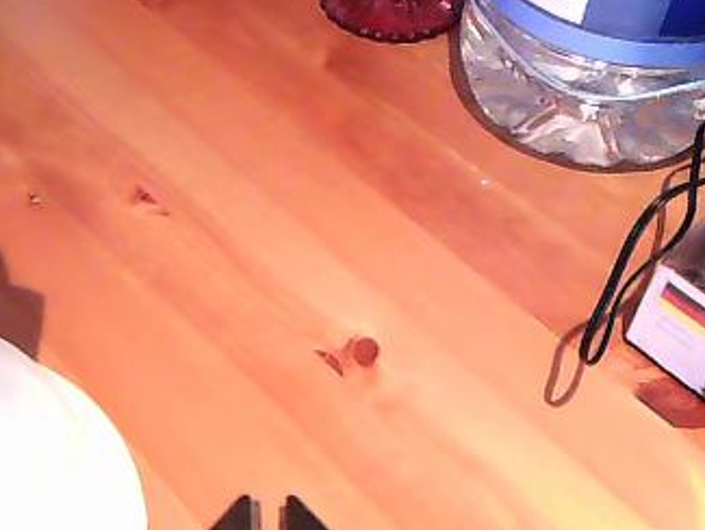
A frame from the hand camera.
The real-world distance between the spot at pixel column 178, row 361 and the spot at pixel column 157, row 476 is approximately 5.9 centimeters.
Relative to the camera, the spot at pixel column 157, row 476 sits at a depth of 39.8 centimeters.
The distance of the spot at pixel column 94, row 218 from the spot at pixel column 601, row 207 is about 26.1 centimeters.
Along the camera's viewing axis, the spot at pixel column 541, row 218 is 52.0 centimeters out.
The estimated distance from the spot at pixel column 40, row 307 to the spot at pixel column 541, row 218 is 25.6 centimeters.
